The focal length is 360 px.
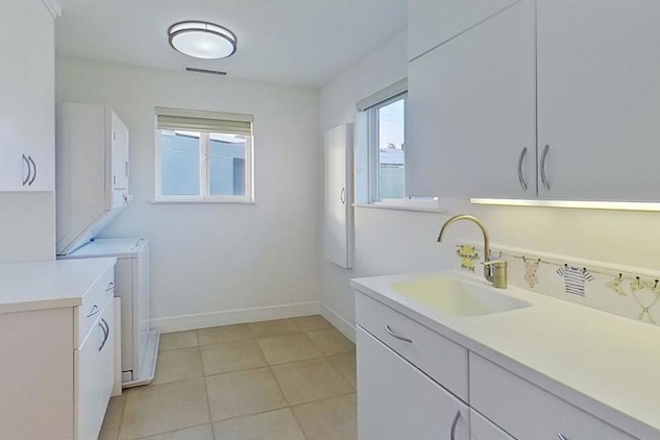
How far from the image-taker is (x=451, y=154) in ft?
4.87

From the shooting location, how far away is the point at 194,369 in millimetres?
2714

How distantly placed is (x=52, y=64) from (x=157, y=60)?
1.04m

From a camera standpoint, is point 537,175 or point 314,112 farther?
point 314,112

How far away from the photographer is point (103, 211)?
2402mm

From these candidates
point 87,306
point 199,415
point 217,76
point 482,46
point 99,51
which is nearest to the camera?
point 482,46

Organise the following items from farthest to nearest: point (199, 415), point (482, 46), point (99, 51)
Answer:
1. point (99, 51)
2. point (199, 415)
3. point (482, 46)

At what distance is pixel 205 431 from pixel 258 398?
0.39 m

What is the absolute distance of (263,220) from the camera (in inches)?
147

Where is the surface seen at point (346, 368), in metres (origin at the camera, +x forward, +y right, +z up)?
(2.73, 0.12, -1.11)

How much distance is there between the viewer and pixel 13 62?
1.67 m

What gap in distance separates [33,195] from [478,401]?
8.20ft

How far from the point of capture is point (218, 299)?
11.9 ft

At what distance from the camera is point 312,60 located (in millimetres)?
3055

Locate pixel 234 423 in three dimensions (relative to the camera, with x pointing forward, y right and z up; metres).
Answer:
(2.07, -0.55, -1.16)

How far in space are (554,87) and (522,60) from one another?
159 mm

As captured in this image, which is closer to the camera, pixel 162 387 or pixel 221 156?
pixel 162 387

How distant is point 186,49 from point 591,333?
9.11 ft

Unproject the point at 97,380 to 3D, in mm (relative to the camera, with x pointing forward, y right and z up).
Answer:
(1796, -1143, -787)

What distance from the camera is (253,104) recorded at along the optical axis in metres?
3.63

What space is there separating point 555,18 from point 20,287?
2269mm

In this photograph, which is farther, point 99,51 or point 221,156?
point 221,156

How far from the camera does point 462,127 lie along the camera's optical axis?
143 cm
